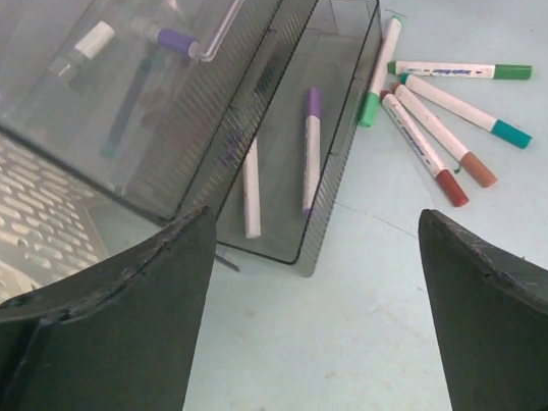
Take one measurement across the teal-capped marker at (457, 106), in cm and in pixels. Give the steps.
True size ≈ 12.1 cm
Edges: (401, 77), (528, 143)
Size in the image = √((528 − 401)² + (143 − 77)²) = 143 px
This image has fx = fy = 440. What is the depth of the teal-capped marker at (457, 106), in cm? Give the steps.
Distance from the camera = focal length × true size ÷ size in the image = 440 × 12.1 ÷ 143 = 37.2 cm
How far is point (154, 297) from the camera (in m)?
0.099
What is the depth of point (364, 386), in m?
0.306
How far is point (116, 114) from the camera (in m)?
0.323
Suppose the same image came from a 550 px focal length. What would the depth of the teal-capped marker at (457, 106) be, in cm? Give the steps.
Distance from the camera = focal length × true size ÷ size in the image = 550 × 12.1 ÷ 143 = 46.5 cm
